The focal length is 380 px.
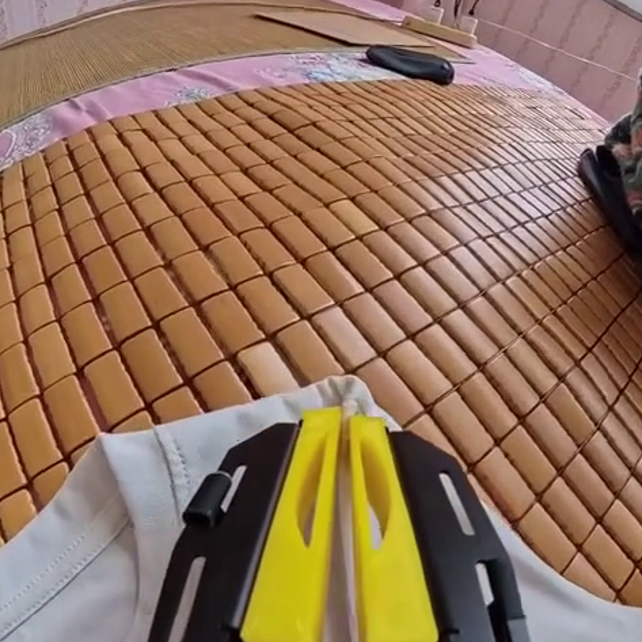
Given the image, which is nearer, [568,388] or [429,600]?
[429,600]

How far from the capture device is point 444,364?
211mm

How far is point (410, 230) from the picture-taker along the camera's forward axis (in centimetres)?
28.5

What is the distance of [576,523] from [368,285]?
0.19 metres

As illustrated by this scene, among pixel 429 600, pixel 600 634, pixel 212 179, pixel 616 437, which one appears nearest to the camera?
pixel 429 600

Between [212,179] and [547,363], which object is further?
[212,179]

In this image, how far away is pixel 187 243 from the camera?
0.814 feet

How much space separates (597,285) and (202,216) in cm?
33.0

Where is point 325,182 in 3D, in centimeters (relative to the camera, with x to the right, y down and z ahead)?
(0.2, -11.4, 31.0)

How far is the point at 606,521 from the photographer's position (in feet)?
0.51

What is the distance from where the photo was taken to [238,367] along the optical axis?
0.20 metres

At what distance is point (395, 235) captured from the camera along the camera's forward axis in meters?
0.28

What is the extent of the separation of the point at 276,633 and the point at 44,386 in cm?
19.0

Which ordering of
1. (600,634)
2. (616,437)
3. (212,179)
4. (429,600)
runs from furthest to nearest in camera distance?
(212,179) > (616,437) > (600,634) > (429,600)

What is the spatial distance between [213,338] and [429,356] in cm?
12.1

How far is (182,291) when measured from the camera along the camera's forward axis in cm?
22.2

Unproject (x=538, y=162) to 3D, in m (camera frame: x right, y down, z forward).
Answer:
(0.269, -0.219, 0.431)

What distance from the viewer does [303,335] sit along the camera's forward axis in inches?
8.33

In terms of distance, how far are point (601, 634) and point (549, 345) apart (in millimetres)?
184

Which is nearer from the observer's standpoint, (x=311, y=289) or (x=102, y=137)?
(x=311, y=289)

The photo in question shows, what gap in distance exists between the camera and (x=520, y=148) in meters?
0.45

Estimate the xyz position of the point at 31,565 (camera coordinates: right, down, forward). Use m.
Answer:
(-0.128, 0.094, 0.114)
